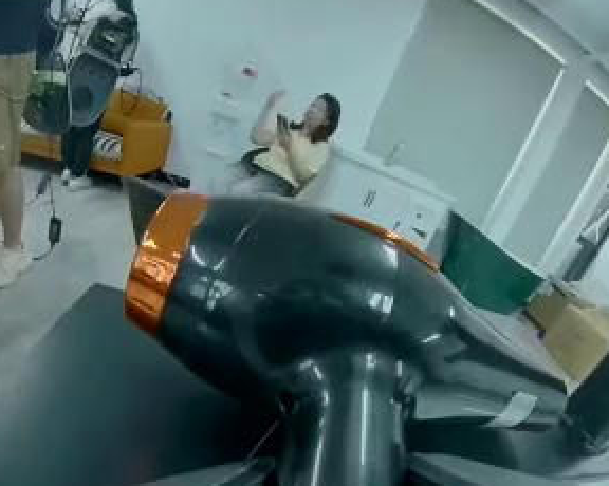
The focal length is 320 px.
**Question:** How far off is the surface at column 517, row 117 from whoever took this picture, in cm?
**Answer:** 271.6

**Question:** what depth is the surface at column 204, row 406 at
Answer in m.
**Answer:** 0.144

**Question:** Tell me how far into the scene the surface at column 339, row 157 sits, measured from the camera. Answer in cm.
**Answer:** 233.1

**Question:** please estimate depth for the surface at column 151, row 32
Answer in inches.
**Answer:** 92.3

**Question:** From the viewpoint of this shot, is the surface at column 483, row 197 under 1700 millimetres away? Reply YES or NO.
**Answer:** NO

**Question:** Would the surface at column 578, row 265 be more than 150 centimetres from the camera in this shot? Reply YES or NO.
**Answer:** YES

